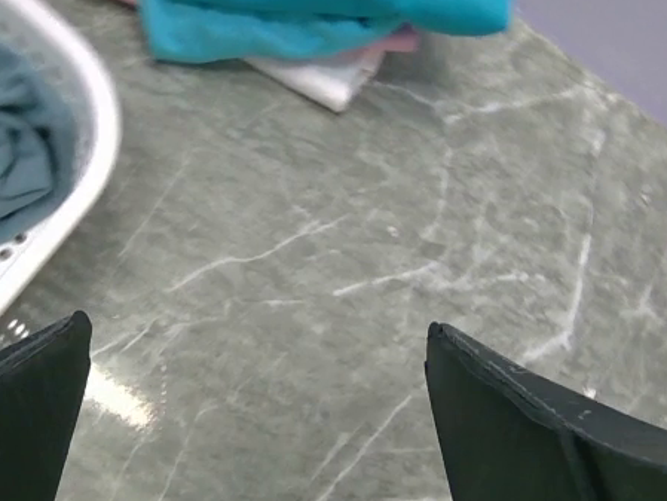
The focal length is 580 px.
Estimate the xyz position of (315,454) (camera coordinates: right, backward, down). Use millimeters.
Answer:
(-10, -323, 114)

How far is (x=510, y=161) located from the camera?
0.468 m

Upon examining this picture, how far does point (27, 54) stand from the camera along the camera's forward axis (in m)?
0.272

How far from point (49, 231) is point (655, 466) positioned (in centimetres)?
22.3

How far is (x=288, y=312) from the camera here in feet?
1.144

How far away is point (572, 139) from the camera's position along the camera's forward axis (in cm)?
50.6

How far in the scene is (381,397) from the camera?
35.2 centimetres

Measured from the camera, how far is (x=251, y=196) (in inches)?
14.48

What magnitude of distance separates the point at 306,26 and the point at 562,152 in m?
0.248

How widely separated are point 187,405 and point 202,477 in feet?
0.126

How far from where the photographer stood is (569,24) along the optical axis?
1.744 feet

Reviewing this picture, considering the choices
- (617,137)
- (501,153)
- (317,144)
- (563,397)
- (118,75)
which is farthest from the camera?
(617,137)

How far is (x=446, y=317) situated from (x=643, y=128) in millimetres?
301

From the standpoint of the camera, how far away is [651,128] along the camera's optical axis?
553 millimetres

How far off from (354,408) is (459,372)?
229 millimetres

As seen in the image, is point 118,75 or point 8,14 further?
point 118,75

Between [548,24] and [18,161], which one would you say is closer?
[18,161]

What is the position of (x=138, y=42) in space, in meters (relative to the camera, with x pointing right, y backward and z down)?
(-0.129, -0.378, -0.138)

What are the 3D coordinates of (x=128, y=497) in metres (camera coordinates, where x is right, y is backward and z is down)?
(-0.102, -0.278, 0.123)

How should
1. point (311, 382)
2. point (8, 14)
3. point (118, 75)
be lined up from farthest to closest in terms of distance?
point (118, 75) → point (311, 382) → point (8, 14)

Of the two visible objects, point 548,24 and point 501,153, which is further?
point 548,24

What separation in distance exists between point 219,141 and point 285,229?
2.84 inches

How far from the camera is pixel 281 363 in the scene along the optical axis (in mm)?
335
